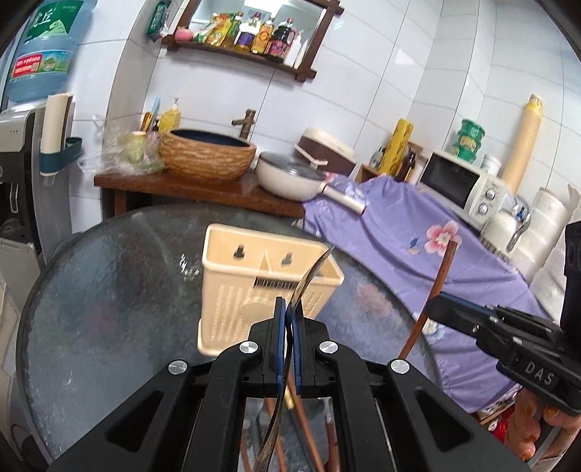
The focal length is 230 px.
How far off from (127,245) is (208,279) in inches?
12.14

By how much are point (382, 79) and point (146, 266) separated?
147.9cm

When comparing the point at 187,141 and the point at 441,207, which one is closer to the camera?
the point at 187,141

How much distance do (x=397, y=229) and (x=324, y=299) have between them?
2.621ft

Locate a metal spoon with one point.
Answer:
[312,270]

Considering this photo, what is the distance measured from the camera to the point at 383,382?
63mm

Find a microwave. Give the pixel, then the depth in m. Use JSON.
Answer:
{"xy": [462, 186], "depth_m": 0.810}

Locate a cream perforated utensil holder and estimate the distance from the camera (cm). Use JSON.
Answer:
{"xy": [245, 291], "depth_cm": 21.0}

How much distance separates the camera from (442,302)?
0.123m

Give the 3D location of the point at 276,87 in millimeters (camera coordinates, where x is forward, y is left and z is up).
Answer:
(987, 69, 752)

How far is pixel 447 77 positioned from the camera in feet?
2.959

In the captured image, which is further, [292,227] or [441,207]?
[441,207]

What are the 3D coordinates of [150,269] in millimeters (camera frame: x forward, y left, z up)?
(351, 248, -58)

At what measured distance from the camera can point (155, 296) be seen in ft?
1.006

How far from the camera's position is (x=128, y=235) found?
395mm

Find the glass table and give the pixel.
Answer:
(103, 310)

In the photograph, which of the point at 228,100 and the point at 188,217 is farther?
the point at 228,100

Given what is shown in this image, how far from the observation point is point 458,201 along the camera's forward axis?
82.9cm

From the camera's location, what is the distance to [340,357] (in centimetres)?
7.1

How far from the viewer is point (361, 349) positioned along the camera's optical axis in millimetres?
353

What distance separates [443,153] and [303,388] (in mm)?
1232
